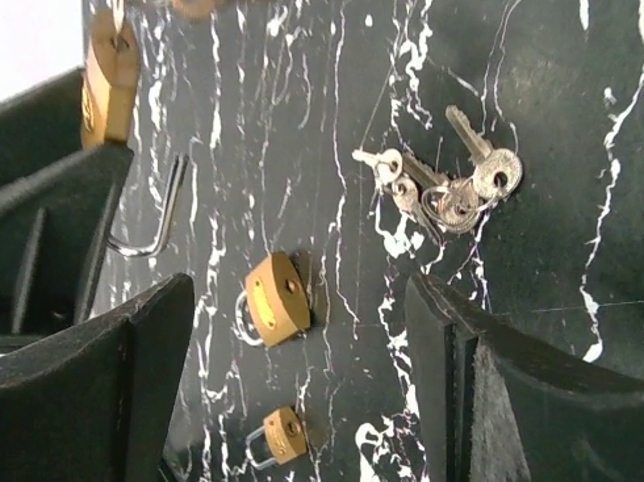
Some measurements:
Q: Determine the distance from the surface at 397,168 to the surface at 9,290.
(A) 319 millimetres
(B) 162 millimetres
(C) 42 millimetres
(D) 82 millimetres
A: (B)
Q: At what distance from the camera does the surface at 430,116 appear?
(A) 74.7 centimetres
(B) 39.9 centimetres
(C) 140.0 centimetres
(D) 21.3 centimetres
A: (D)
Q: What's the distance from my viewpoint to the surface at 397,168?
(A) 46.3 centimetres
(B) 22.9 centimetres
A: (B)
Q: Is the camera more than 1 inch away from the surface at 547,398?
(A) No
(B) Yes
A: (B)
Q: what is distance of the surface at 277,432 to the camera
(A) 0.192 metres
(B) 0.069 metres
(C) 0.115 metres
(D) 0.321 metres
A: (D)
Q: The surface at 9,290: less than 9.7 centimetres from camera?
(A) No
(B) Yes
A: (A)
